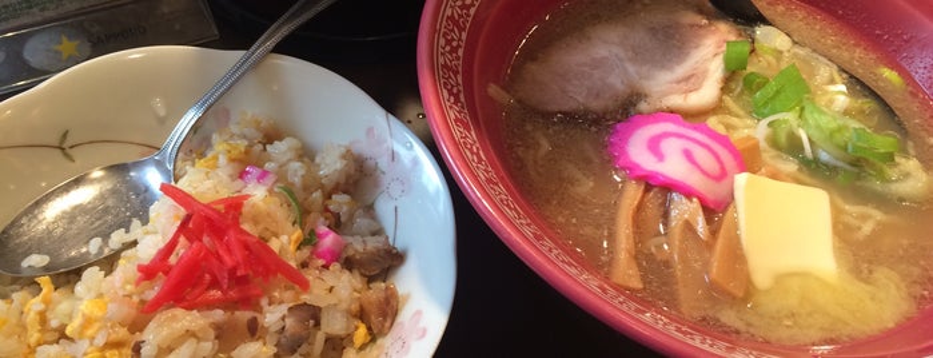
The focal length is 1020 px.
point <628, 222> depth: 30.4 cm
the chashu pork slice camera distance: 34.1 cm
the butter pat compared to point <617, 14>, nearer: the butter pat
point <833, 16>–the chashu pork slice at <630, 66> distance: 8.4 cm
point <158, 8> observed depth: 35.7 cm
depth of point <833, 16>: 36.6 cm
